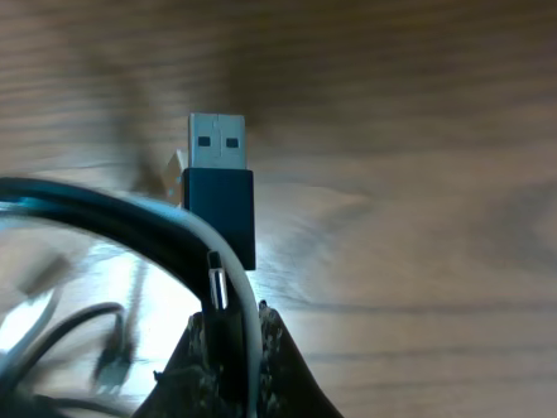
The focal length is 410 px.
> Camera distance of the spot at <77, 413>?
roughly 17.6 centimeters
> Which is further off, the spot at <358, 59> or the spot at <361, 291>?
the spot at <361, 291>
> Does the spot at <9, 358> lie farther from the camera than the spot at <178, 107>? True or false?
true
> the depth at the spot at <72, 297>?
roughly 16.0 centimeters
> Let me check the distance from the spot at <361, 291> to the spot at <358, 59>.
roughly 9.1 centimeters
